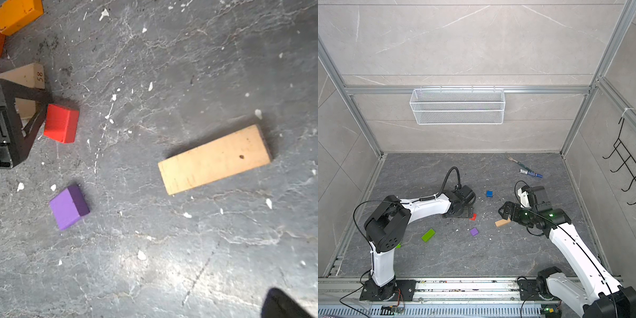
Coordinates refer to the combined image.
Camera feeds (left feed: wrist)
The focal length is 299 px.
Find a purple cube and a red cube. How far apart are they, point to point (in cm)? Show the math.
Purple cube: pixel (69, 205), depth ~ 28.0 cm
Red cube: pixel (60, 123), depth ~ 28.5 cm
Difference in the image plane ~ 7.3 cm
Depth difference = 28.5 - 28.0 = 0.5 cm
Straight-line distance = sqrt(difference in the image plane**2 + depth difference**2) = sqrt(7.3**2 + 0.5**2) = 7.3 cm
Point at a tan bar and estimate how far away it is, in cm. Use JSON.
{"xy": [40, 77], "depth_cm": 31.3}
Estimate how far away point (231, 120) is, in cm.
21.5
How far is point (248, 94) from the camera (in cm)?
20.9
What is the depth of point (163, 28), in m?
0.243
